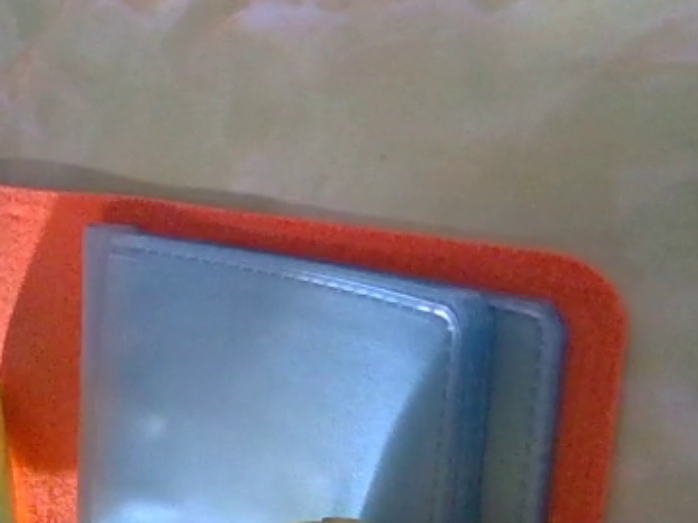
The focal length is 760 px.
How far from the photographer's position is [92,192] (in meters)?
0.123

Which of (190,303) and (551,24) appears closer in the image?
(551,24)

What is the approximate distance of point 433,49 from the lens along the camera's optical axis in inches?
3.45

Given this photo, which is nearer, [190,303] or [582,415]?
[582,415]

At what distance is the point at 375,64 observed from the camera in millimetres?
92

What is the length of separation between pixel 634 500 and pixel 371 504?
0.030 m

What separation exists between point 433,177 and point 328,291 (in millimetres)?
19

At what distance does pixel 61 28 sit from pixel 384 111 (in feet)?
0.214

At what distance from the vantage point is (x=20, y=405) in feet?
0.450

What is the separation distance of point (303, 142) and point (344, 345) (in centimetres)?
2.7

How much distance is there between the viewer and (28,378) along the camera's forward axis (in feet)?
0.444

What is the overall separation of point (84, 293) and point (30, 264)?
18 mm

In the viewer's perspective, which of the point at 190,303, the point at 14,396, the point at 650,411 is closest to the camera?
the point at 650,411

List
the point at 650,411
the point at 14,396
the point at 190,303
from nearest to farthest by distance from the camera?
the point at 650,411
the point at 190,303
the point at 14,396

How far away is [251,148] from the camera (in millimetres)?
104

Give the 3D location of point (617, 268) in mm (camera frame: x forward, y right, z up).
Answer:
(79, 27, -1)

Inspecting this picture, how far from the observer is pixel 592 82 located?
78 millimetres

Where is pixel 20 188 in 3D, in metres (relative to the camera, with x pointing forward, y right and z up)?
(0.133, -0.059, 0.013)

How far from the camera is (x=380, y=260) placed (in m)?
0.093

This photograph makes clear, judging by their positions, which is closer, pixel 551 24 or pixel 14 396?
pixel 551 24

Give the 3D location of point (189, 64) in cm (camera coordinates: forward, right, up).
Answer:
(10.9, -2.3, 2.9)

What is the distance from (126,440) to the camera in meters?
0.118

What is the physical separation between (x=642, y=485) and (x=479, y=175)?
0.122ft
